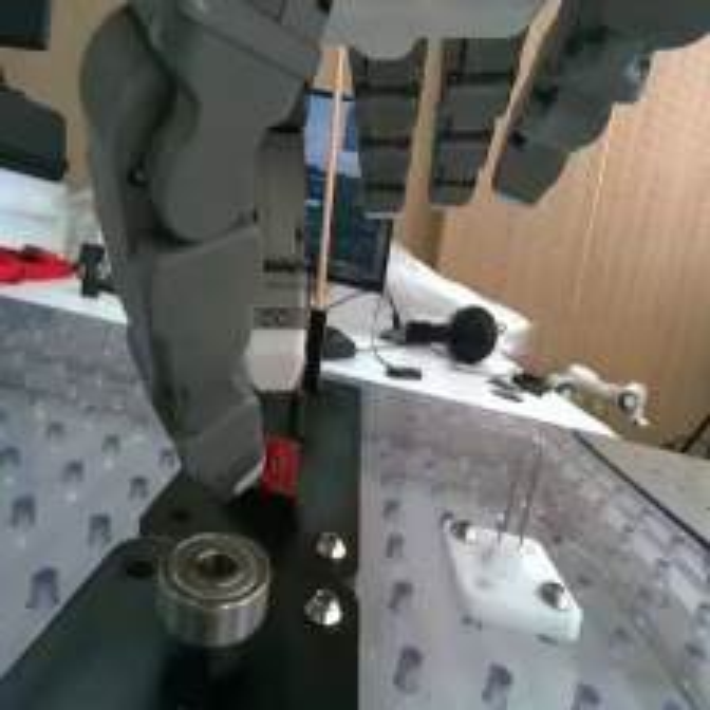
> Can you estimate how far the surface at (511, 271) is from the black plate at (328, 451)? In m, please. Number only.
2.484
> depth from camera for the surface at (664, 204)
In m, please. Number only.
2.470
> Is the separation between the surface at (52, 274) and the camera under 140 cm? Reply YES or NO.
YES
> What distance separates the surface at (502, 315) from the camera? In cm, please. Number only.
109.6
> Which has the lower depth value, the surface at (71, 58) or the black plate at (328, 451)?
black plate at (328, 451)
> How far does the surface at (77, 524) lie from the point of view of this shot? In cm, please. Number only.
13.8
